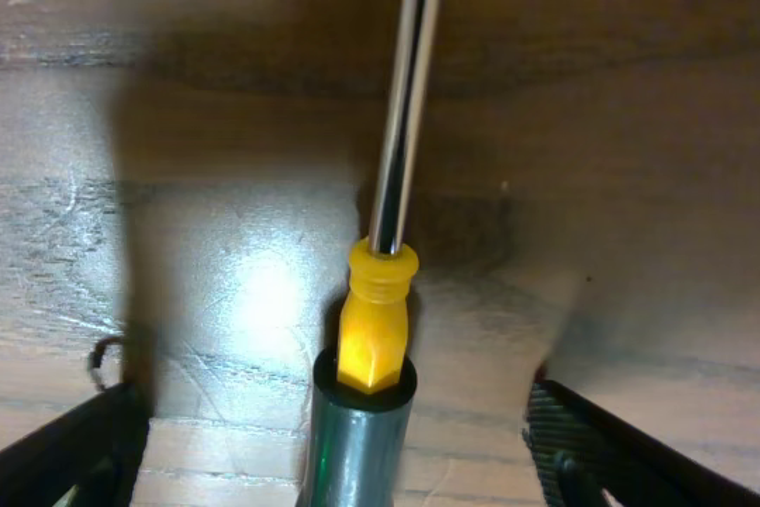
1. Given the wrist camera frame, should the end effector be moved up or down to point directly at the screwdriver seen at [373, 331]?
Up
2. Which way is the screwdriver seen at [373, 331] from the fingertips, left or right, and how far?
Right: 6 mm
